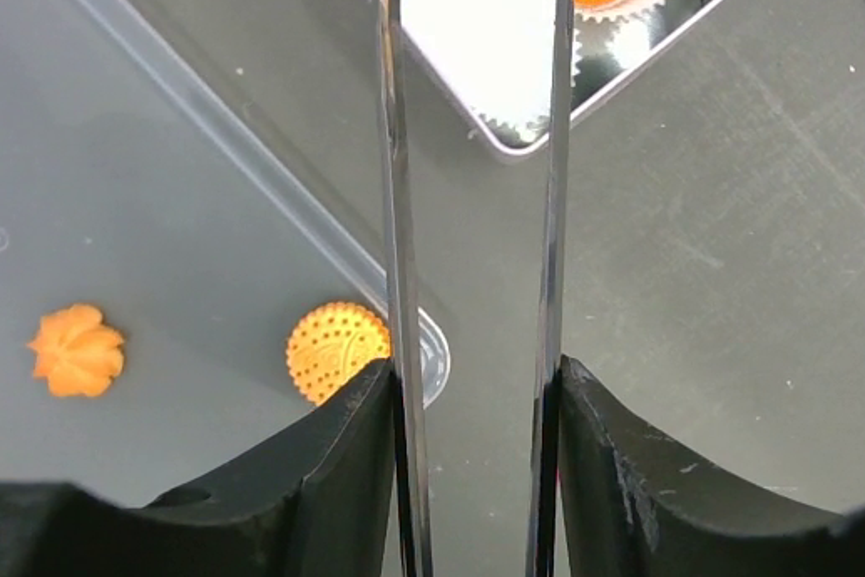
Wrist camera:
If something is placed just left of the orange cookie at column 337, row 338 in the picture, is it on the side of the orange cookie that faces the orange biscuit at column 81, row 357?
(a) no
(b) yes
(b) yes
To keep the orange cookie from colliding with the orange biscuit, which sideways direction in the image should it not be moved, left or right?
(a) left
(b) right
(a) left
